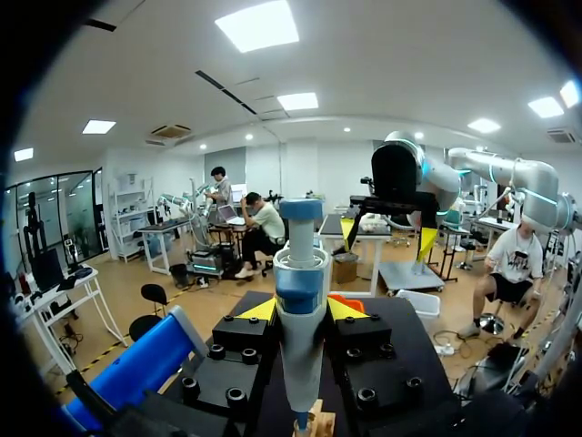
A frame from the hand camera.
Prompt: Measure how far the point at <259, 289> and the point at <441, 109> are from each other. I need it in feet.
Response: My estimate is 13 feet.

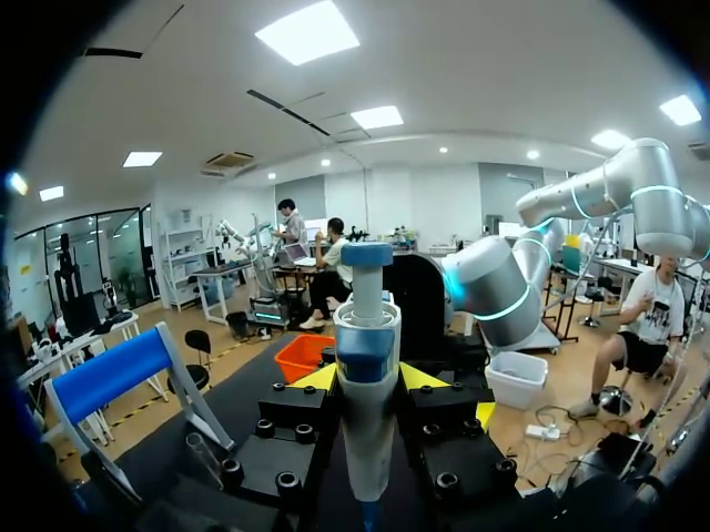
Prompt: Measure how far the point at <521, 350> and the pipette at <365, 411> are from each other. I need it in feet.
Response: My estimate is 8 feet.

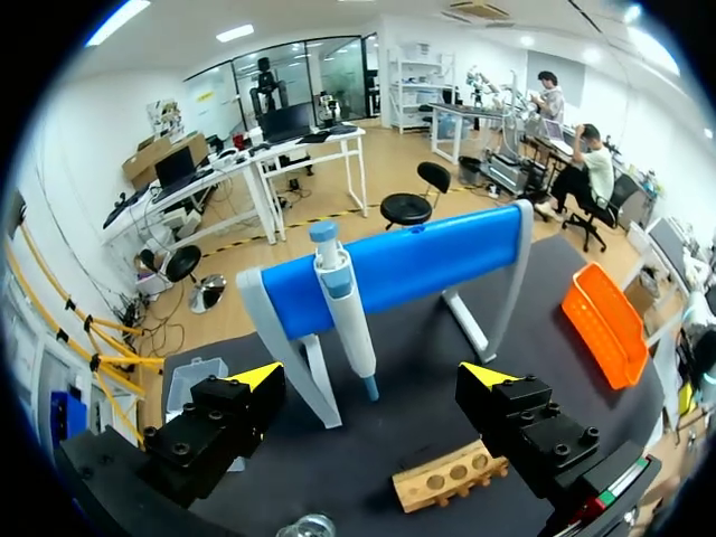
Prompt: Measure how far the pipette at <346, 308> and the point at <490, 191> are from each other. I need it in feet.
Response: My estimate is 8 feet.

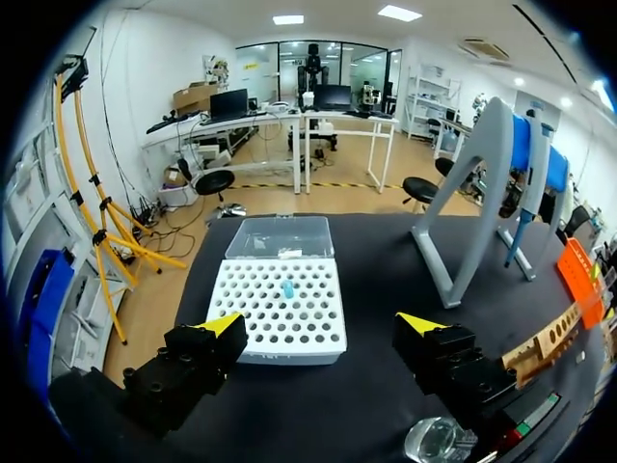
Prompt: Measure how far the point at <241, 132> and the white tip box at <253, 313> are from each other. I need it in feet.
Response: My estimate is 11 feet.

